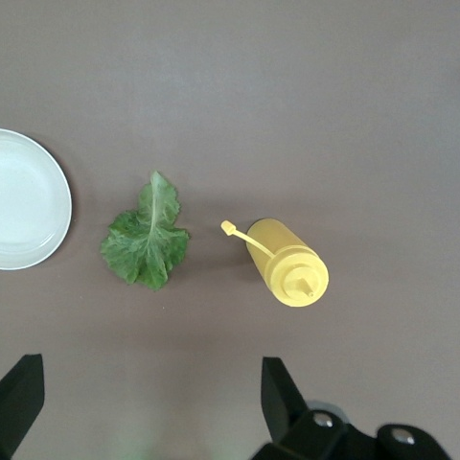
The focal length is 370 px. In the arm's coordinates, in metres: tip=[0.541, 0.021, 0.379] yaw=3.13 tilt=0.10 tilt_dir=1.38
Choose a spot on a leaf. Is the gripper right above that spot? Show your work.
Leaf: at (143, 246)
Spot straight below the gripper: (175, 216)
Error right in the image ≈ -0.047 m
Error up in the image ≈ -0.043 m
Image right, in the arm's axes = (cos(yaw), sin(yaw)) = (cos(3.13), sin(3.13)) = (-1.000, 0.012)
Image up, in the arm's axes = (-sin(yaw), cos(yaw)) = (-0.012, -1.000)
Move = error right × image right + error up × image up = -0.047 × (-1.000, 0.012) + (-0.043) × (-0.012, -1.000) = (0.048, 0.042) m
New position = tip + move = (0.541, 0.021) + (0.048, 0.042) = (0.589, 0.063) m
Distance to move = √(0.048² + 0.042²) = 0.064 m
Lined up (within 0.02 m)? 0.064 ≥ 0.02, so no
